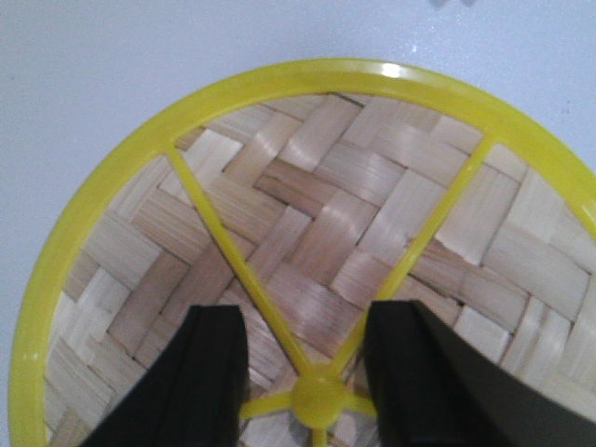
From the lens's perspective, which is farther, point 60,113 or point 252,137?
point 60,113

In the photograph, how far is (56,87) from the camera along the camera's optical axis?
0.343 metres

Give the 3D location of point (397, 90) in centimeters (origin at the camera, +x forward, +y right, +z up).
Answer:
(15.6, 3.5, 4.1)

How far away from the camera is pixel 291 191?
14.6 centimetres

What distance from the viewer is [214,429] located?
7.6 centimetres

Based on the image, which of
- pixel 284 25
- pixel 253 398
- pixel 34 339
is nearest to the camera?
pixel 253 398

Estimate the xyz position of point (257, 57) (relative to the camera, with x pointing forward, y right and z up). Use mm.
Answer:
(328, -27, 111)

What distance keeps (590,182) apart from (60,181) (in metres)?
0.318

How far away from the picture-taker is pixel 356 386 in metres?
0.127

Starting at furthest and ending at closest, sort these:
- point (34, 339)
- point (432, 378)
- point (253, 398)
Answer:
1. point (34, 339)
2. point (253, 398)
3. point (432, 378)

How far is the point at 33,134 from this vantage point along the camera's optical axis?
338mm

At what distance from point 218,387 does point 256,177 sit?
0.078m

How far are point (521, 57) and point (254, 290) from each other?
263mm

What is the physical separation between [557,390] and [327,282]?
7.4cm

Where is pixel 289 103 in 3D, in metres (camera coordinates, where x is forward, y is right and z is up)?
(0.159, -0.002, 0.038)

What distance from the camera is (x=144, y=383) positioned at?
3.34 inches

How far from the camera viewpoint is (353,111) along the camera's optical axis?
0.512 ft

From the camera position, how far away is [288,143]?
0.153 metres

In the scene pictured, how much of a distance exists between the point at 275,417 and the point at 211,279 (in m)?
0.043

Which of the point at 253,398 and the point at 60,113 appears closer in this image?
the point at 253,398

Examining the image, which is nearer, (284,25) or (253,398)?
(253,398)

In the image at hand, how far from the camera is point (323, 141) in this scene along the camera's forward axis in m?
0.152
